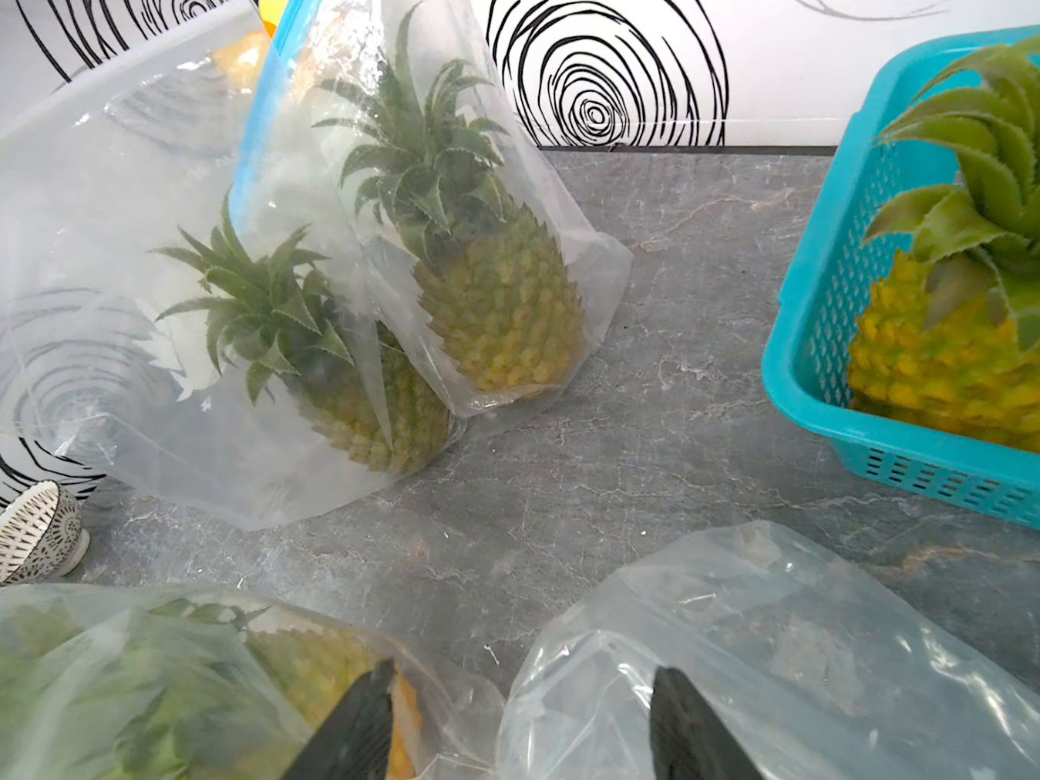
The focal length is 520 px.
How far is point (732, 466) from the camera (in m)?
0.34
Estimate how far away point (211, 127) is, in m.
0.25
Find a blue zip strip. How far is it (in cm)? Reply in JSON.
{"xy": [305, 1], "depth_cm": 23.8}
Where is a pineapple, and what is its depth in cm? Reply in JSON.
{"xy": [500, 299], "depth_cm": 34.1}
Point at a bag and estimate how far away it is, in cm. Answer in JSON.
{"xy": [922, 762], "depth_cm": 23.4}
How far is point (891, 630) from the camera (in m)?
0.26
